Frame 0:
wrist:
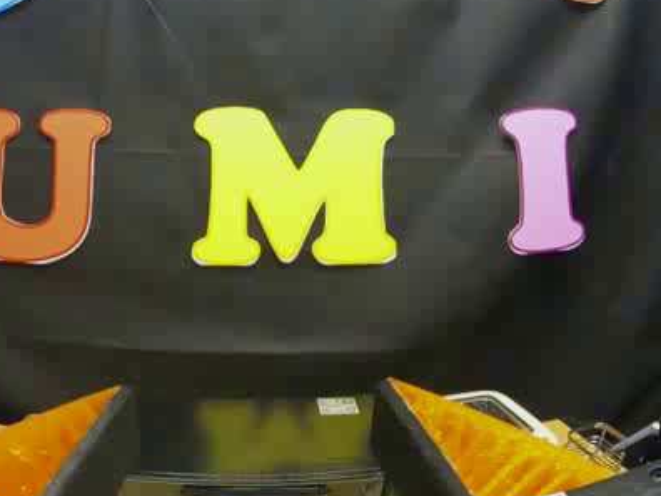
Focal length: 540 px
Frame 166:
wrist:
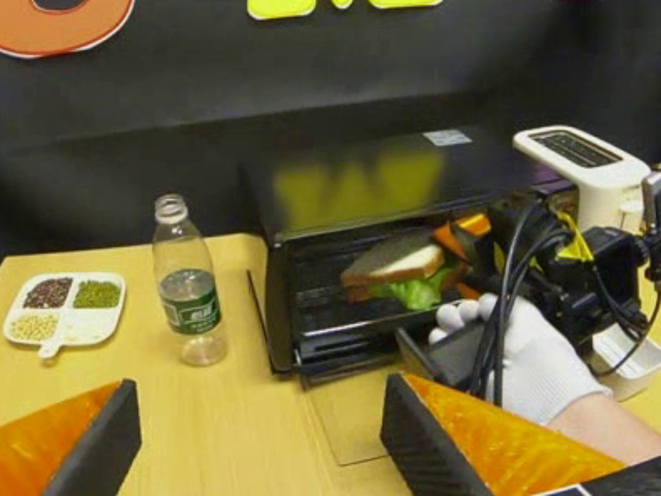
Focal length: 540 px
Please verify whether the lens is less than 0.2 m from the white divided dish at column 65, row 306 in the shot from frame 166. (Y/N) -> N.
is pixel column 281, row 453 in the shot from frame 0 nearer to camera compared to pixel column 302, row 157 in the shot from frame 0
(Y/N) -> Y.
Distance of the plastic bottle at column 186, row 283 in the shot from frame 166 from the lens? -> The plastic bottle at column 186, row 283 in the shot from frame 166 is at a depth of 0.490 m.
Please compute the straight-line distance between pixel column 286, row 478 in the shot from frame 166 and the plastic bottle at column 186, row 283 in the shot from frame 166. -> In the real scene, pixel column 286, row 478 in the shot from frame 166 and the plastic bottle at column 186, row 283 in the shot from frame 166 are separated by 0.226 m, point to point.
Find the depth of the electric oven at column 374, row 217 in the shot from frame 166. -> The distance between the lens and the electric oven at column 374, row 217 in the shot from frame 166 is 0.463 m.
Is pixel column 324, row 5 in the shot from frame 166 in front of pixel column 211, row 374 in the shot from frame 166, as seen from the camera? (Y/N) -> N.
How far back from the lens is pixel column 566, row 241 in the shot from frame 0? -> The range from the camera to pixel column 566, row 241 in the shot from frame 0 is 0.916 m.
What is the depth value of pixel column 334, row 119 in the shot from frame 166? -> From the look of it, pixel column 334, row 119 in the shot from frame 166 is 0.829 m from the camera.
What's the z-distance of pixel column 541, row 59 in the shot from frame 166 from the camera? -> Measured from the camera, pixel column 541, row 59 in the shot from frame 166 is 0.876 m away.
